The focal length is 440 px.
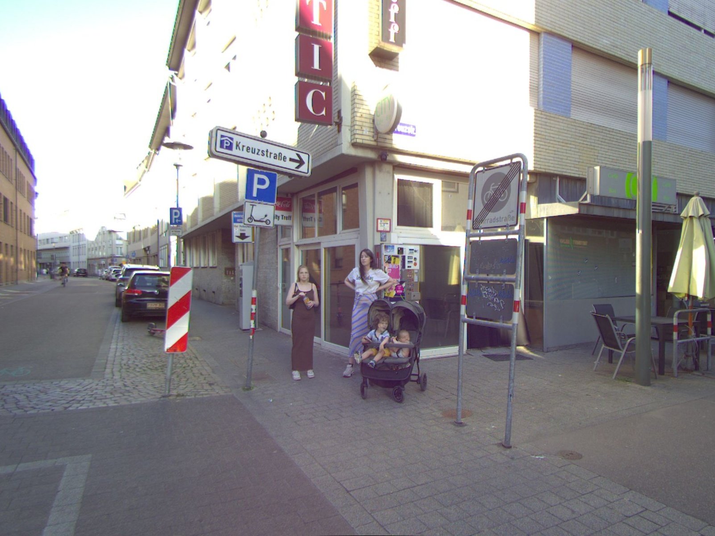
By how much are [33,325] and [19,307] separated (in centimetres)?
595

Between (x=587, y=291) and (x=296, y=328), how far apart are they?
6.15m

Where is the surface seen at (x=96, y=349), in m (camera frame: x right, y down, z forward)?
(-4.72, 1.42, 8.14)

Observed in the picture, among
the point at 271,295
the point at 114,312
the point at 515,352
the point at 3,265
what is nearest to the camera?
the point at 515,352

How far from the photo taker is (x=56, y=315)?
13.0 metres

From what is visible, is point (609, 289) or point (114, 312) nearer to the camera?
point (609, 289)

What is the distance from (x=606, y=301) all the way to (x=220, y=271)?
14261 mm

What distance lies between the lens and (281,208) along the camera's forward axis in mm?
9642

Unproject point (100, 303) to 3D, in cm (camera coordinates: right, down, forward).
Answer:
(-990, 131, 1738)

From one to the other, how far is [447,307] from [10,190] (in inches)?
1957

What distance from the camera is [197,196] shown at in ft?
60.1

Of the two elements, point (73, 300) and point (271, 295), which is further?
point (73, 300)

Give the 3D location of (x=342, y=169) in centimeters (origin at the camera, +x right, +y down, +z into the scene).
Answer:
(-25, -164, 767)

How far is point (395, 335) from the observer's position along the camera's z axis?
550 cm

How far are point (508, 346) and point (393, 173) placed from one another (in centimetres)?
380

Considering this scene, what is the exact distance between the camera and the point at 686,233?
21.5 ft

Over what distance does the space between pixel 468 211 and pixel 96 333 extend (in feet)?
29.5

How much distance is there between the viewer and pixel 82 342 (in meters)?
8.76

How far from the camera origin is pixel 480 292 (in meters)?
4.28

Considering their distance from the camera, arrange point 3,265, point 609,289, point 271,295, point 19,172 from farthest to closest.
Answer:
point 19,172, point 3,265, point 271,295, point 609,289

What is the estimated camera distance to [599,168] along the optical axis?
25.5 ft

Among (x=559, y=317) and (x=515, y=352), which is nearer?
(x=515, y=352)

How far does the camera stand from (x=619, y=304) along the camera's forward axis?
30.9 ft
